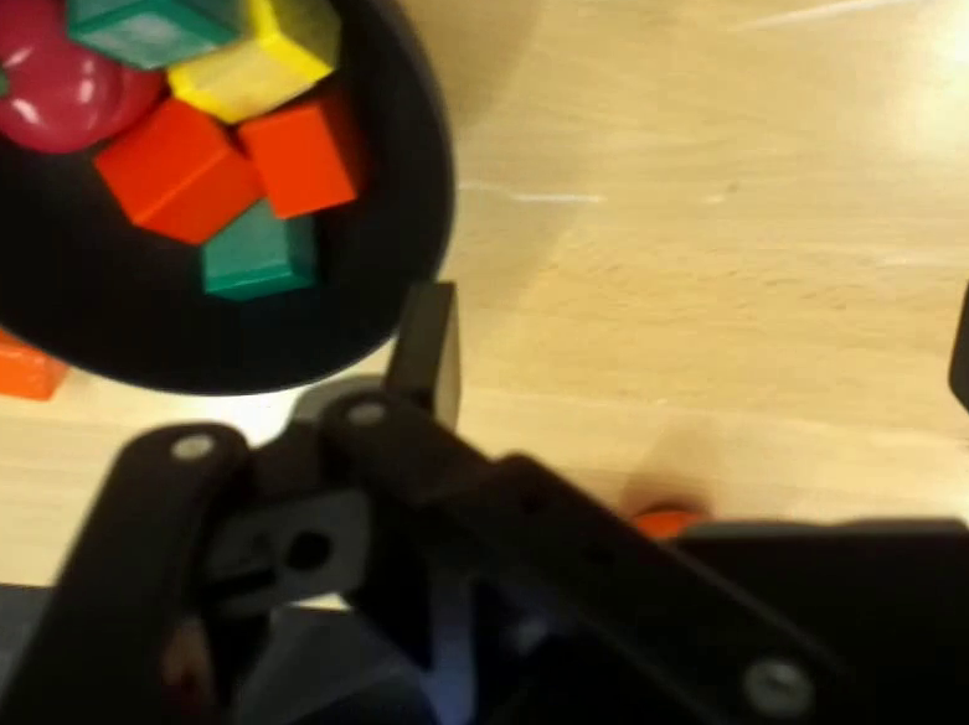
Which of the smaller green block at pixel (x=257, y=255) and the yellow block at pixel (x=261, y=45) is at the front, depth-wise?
The yellow block.
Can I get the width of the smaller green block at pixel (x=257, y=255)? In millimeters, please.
37 millimetres.
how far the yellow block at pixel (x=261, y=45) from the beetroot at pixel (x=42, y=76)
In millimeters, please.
59 millimetres.
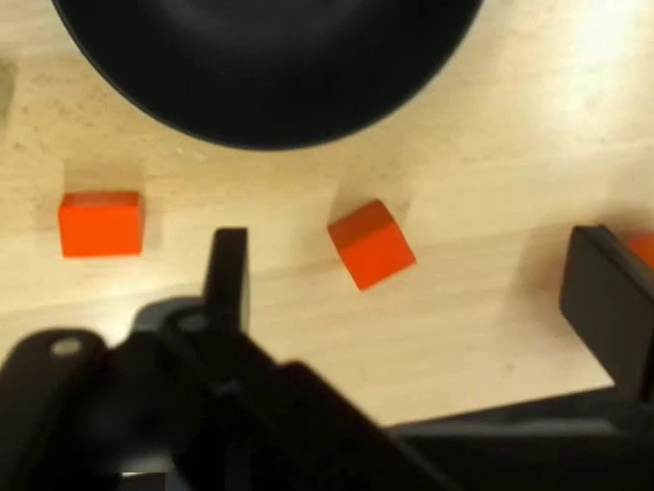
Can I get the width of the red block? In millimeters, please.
32 millimetres.
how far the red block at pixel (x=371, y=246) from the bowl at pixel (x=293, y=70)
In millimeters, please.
94 millimetres.
